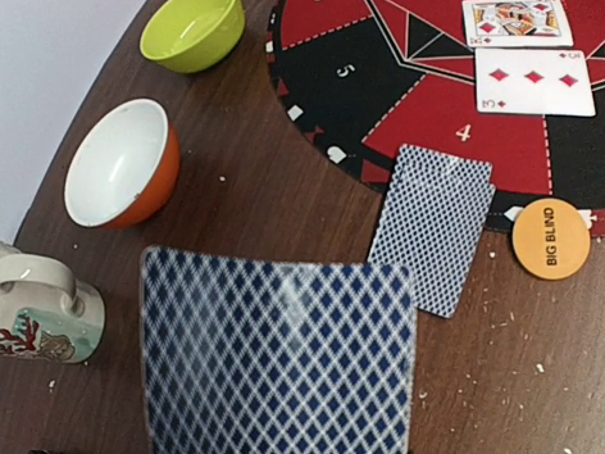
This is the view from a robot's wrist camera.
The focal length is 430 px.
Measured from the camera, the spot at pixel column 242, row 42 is 40.5 cm away.
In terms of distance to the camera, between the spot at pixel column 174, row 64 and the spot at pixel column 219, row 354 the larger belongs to the spot at pixel column 174, row 64.
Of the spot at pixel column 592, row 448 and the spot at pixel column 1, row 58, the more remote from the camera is the spot at pixel column 1, row 58.
